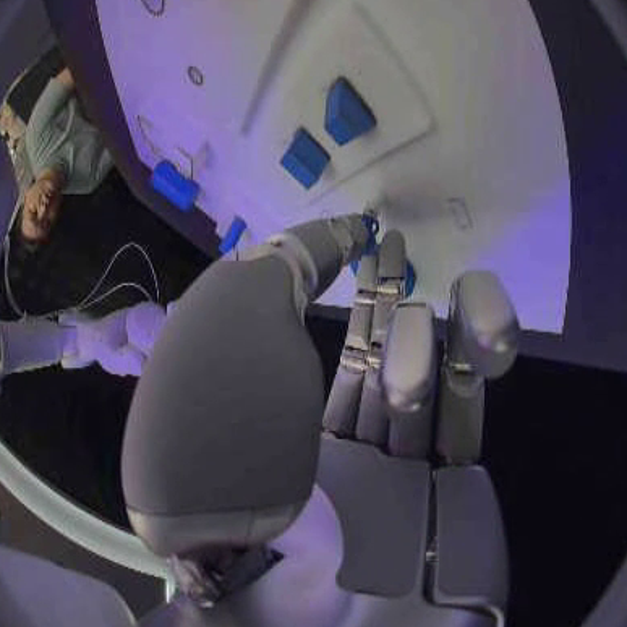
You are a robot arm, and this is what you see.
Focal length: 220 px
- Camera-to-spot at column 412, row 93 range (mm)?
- about 64 millimeters
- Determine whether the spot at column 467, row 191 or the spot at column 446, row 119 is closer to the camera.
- the spot at column 446, row 119
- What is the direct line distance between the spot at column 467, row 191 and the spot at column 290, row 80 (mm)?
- about 101 millimeters
